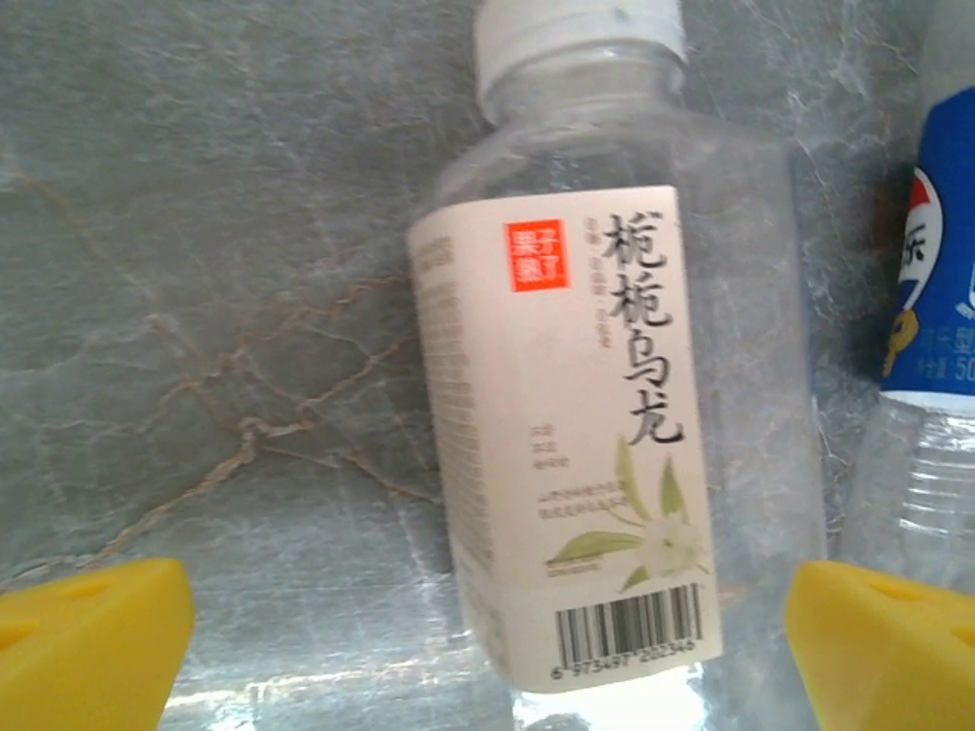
Input: How far is the white printed label near (x=553, y=308) from the fingertips, broken down into sideways, up-down and forward-back in cm? Answer in a sentence.
Output: Head 1.0 cm to the right, 3.9 cm up and 2.0 cm forward.
Input: How far must you still advance to be level with the orange label near (x=537, y=242) in cm? Tell me briefly.
Output: The orange label near (x=537, y=242): 2.4 cm.
Input: By how much, and which way, is the blue-capped bottle near (x=908, y=526) off to the side of the gripper in cm? Tell me briefly.
Output: 12.7 cm to the right, approximately.
Input: Give the up/down error between the gripper's forward axis and the white-capped bottle near (x=607, y=280), measured in the wrist camera view. [cm] Answer in a sentence.
Output: Shift 4.3 cm up to line up.
Input: In order to align with the white-capped bottle near (x=607, y=280), should the arm translate left or right? Tell me briefly.
Output: Right, that's it.
Input: For the fingers to point straight at the orange label near (x=537, y=242), how much horizontal and vertical travel is needed in cm? Answer in a sentence.
Output: 0.7 cm to the right and 4.9 cm up should do it.
